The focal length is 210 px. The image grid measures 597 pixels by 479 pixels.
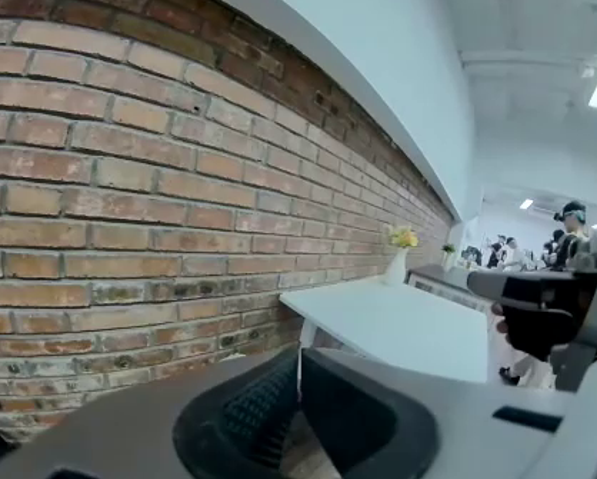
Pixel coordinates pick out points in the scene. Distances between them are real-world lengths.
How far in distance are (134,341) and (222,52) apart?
688 millimetres

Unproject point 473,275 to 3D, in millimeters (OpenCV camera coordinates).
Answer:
(189, 38, 195)

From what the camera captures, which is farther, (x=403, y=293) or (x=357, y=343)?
(x=403, y=293)

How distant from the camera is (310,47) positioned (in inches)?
17.41

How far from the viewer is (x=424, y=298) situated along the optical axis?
3.083ft

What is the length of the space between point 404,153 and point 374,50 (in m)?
0.712

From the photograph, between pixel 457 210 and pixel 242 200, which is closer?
pixel 242 200

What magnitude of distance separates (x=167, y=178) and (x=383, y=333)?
64.3 centimetres

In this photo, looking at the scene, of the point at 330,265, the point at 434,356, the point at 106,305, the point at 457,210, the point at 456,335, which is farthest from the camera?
the point at 457,210

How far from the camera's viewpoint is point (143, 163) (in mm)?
349

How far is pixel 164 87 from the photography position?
13.19 inches

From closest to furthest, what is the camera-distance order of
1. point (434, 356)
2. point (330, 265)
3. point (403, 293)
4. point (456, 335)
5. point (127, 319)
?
point (127, 319)
point (434, 356)
point (456, 335)
point (330, 265)
point (403, 293)

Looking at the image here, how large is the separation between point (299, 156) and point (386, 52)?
0.484 meters

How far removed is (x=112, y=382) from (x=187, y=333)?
0.234m

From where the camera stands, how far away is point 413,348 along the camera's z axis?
48.0cm

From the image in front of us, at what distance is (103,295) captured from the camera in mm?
338

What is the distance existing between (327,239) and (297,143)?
360 mm

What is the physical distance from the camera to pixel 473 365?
414mm

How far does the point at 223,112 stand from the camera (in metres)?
0.431

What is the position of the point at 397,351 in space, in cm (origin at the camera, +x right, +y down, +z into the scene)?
(24.1, 26.9, 46.1)

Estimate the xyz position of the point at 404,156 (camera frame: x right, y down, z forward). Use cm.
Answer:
(61.2, -47.9, 113.1)

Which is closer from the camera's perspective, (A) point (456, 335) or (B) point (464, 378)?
(B) point (464, 378)

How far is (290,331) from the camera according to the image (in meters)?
0.772
